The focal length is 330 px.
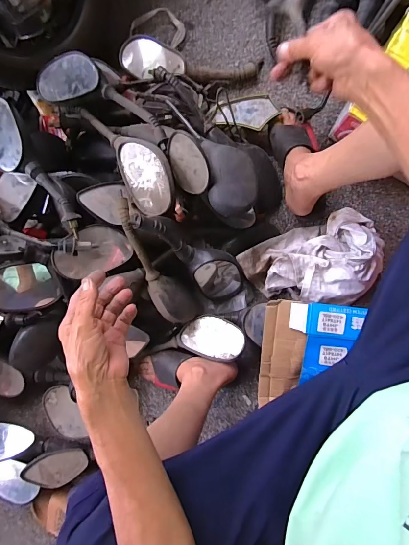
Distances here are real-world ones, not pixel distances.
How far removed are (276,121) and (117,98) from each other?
0.311 metres

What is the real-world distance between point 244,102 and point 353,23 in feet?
1.132

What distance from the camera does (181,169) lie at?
1.937ft

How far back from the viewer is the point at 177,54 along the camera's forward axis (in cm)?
70.0

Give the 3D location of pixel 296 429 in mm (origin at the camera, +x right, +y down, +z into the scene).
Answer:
(113, 194, 407)

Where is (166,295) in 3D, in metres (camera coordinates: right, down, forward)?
(-0.071, 0.044, 0.616)

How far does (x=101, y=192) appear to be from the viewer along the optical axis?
608 mm

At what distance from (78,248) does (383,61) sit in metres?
0.484

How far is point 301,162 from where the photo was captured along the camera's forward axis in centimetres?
58.6

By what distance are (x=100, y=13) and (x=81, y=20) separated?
49 mm

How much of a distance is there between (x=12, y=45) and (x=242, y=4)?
49.9cm

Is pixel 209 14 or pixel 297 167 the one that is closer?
pixel 297 167

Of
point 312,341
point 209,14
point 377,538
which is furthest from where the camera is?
point 209,14

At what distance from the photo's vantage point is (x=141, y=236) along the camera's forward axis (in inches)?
22.89

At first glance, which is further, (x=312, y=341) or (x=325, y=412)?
(x=312, y=341)

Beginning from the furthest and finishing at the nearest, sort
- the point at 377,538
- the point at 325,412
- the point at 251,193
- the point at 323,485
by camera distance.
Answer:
the point at 251,193 → the point at 325,412 → the point at 323,485 → the point at 377,538

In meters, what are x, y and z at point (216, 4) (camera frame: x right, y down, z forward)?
(0.025, -0.569, 0.716)

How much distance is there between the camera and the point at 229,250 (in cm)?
67.4

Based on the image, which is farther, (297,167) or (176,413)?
(297,167)

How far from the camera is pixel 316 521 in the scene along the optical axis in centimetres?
29.2

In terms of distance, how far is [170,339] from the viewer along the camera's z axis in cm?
71.1

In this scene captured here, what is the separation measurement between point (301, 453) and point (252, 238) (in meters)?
0.415

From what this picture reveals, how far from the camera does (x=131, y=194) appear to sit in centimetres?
62.0
